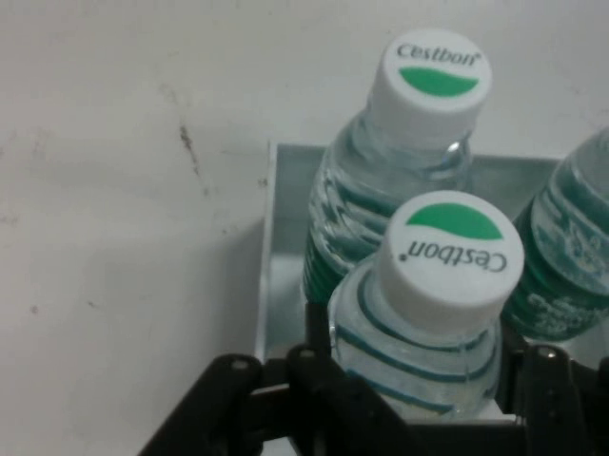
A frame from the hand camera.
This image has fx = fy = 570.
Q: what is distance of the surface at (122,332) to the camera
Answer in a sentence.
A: The camera is separated from the surface at (122,332) by 32.8 centimeters.
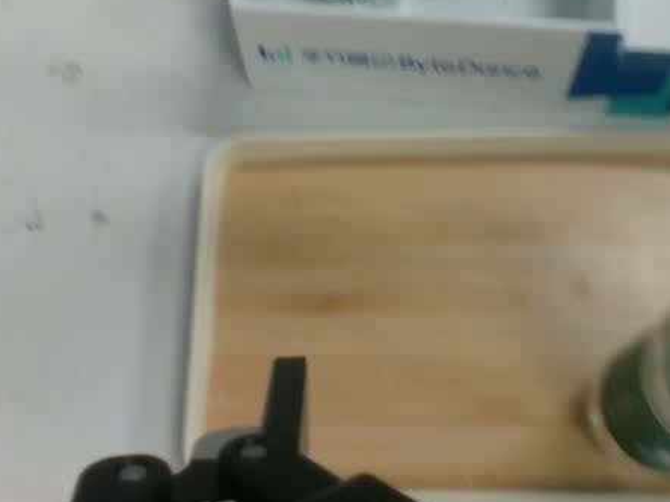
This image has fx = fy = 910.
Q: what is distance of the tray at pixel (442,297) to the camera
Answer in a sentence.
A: The camera is separated from the tray at pixel (442,297) by 48.3 centimeters.
